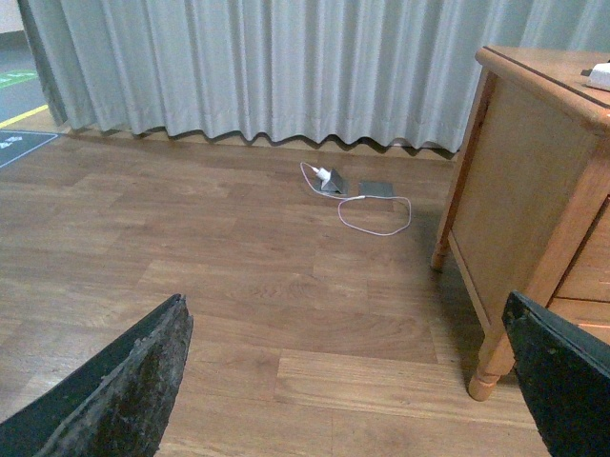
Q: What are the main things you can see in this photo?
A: wood floor, pale curtain, wooden furniture, cable, dark gripper fingers
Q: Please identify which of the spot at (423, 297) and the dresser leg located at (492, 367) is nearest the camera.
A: The dresser leg located at (492, 367) is in front.
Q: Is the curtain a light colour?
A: Yes, the curtain is a pale grey-blue.
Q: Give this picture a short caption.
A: A mostly empty room seen from a gripper
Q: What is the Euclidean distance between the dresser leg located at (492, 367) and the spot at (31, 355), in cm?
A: It comes to 86.3 cm.
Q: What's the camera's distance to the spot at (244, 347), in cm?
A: Roughly 78.4 cm.
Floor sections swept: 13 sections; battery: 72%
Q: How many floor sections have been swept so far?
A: 13 sections
